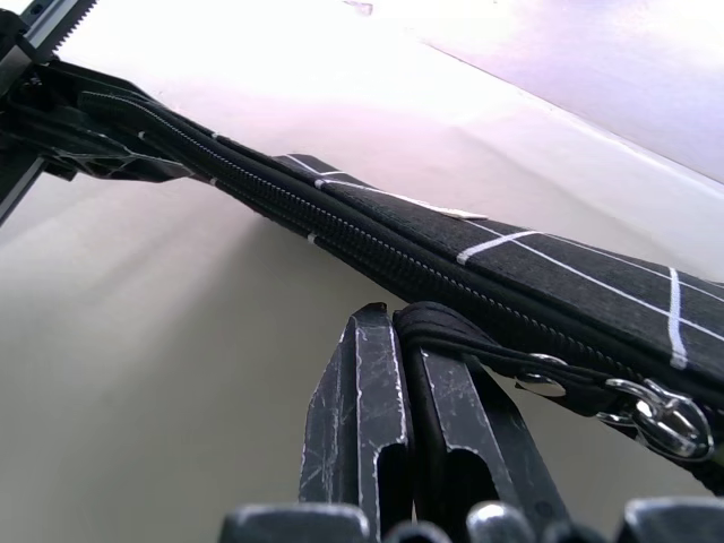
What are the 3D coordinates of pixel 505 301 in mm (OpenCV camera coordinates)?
(28, 6, 83)

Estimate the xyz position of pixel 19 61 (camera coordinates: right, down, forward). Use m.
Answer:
(-0.108, -0.067, 0.141)

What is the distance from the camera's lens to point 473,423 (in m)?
0.06

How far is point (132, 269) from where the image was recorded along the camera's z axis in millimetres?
204

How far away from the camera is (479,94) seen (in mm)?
255

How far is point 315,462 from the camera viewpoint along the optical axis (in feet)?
0.20

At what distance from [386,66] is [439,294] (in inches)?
9.03

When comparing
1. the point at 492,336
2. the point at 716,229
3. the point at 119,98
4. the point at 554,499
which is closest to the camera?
the point at 554,499

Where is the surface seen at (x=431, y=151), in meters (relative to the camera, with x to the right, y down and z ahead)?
(0.039, -0.062, 0.231)

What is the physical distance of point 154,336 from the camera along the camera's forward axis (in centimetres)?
18.4

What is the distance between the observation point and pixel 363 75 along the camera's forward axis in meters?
0.27

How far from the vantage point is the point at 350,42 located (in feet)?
0.97

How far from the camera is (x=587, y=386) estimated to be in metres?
0.07

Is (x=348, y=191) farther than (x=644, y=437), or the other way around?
(x=348, y=191)

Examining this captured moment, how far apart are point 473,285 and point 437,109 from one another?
0.624ft

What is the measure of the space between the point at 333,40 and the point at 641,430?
11.73 inches

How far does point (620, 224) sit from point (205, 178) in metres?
0.17

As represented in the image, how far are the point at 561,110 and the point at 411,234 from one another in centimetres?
19.5

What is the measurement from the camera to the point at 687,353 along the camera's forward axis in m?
0.07

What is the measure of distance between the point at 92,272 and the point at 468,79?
22.8cm

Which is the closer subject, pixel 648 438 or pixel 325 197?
pixel 648 438

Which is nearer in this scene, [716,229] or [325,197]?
[325,197]

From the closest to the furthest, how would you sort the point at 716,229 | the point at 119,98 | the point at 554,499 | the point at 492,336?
the point at 554,499 → the point at 492,336 → the point at 119,98 → the point at 716,229
